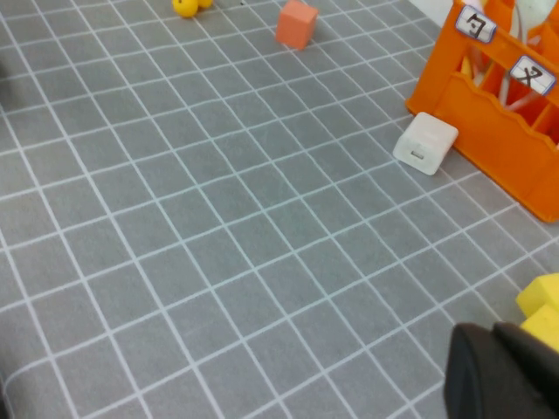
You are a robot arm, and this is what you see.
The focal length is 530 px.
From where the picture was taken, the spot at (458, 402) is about 109 millimetres away.
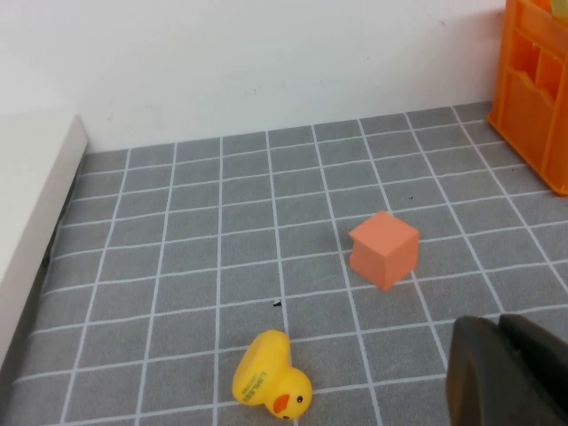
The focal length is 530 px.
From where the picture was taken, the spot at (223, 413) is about 336 millimetres away.
